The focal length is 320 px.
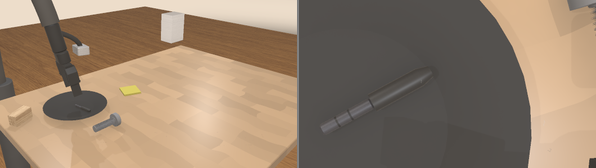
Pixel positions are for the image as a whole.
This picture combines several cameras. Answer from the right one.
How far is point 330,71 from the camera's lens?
0.17m

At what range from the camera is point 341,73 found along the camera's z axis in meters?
0.17

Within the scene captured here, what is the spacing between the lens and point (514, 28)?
19.6cm

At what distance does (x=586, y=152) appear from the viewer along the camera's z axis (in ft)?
0.69

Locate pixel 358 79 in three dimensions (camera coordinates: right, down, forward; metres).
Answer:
(-0.049, -0.002, 0.171)

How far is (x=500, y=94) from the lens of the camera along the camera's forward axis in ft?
0.58

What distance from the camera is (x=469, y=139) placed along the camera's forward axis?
182 millimetres

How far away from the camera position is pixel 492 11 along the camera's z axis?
0.19m

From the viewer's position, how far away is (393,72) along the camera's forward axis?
175 millimetres

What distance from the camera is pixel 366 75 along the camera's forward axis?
172 mm
